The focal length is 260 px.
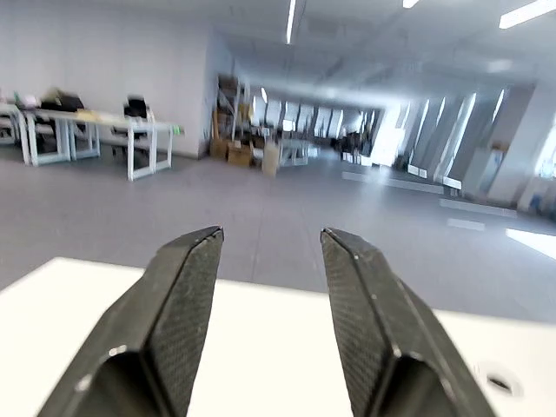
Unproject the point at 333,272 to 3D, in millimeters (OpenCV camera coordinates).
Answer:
(18, 16, 85)

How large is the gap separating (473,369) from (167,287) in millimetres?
492

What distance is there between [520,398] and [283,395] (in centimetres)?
32.5

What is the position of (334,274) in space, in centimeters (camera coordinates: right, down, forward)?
(1.8, 1.7, 8.4)

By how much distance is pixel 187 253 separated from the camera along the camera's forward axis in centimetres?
7.1

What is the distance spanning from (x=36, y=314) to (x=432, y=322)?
1.549 feet

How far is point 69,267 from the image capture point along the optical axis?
0.45m

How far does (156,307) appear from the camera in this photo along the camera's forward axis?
2.22 inches

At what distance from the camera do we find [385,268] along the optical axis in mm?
67

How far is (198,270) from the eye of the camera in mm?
75

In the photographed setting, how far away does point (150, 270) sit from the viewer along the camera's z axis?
0.07m

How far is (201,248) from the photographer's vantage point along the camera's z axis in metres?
0.08

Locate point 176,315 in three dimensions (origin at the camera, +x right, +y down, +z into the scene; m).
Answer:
(-0.023, 0.022, 0.061)

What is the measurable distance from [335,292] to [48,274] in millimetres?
521

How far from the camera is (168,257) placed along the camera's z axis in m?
0.07

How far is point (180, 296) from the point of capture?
0.206 feet
